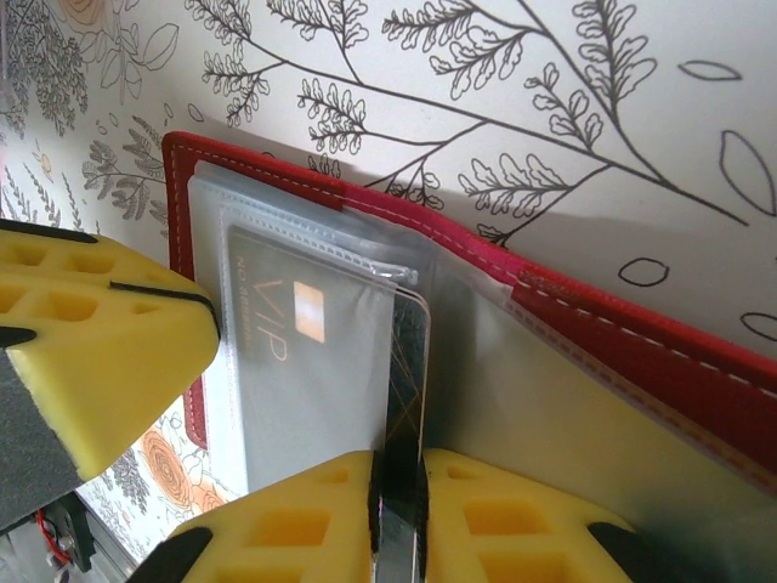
The stitched red card holder @ (708, 388), left or right of the fingertips, and how much (m)?
Answer:
0.039 m to the right
which way in the cam pic up or down so the jaws face the stitched red card holder @ (708, 388)
Answer:
Up
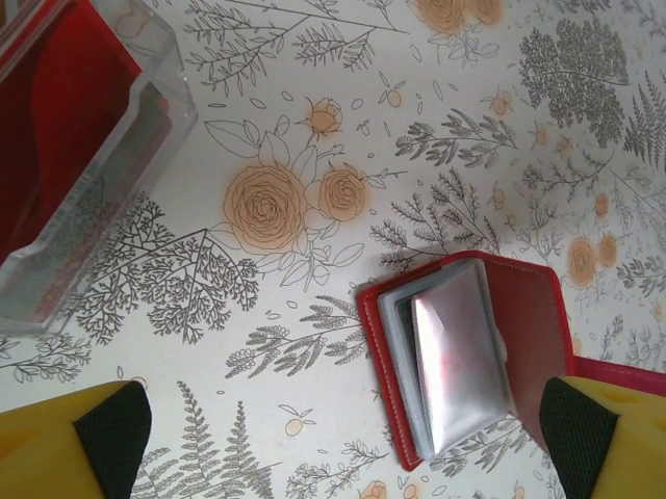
The red card holder @ (526, 293), left or right of the fingertips, and how much (m)?
Answer:
0.088 m to the right
